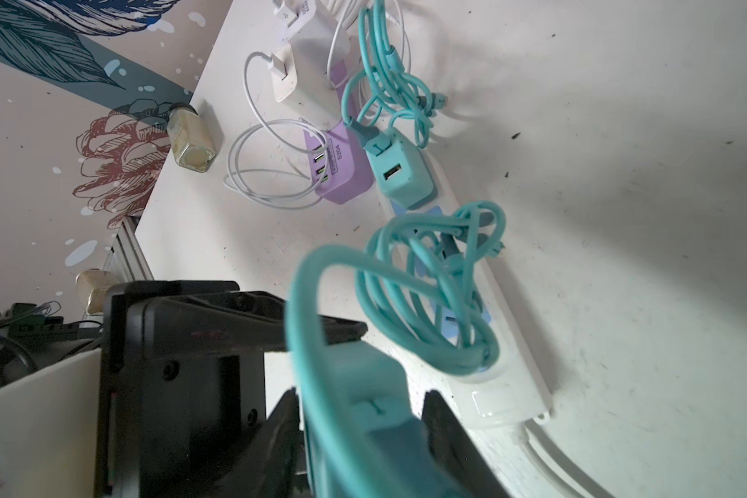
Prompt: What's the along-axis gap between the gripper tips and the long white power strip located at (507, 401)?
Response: ~5.7 cm

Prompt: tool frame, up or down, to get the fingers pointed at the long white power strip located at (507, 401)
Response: Down

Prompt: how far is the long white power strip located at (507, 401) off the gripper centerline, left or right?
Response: Right: 8.6 cm

